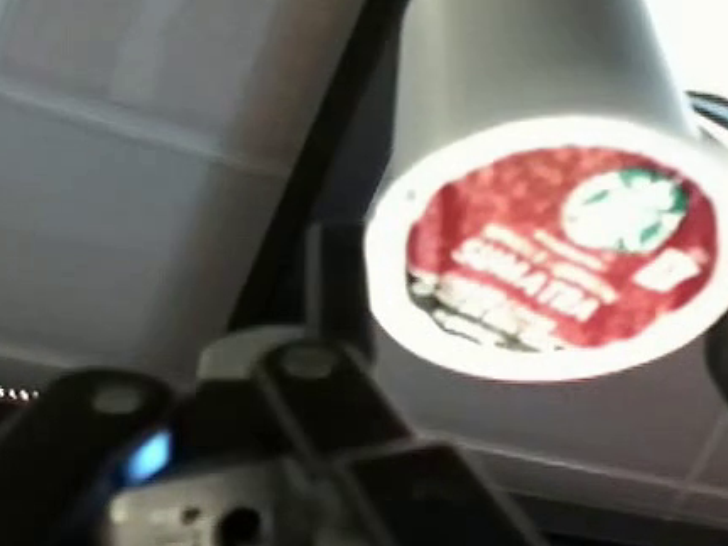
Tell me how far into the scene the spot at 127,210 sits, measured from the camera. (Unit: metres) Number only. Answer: 0.479
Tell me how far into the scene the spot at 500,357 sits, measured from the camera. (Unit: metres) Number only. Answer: 0.165
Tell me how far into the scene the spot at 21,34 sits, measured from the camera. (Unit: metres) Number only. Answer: 0.430
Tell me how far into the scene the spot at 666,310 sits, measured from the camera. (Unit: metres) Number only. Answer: 0.160
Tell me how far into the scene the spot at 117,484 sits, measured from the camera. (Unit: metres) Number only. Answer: 0.107
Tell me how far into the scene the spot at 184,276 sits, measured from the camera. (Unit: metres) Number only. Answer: 0.503
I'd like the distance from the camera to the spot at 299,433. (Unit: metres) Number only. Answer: 0.112
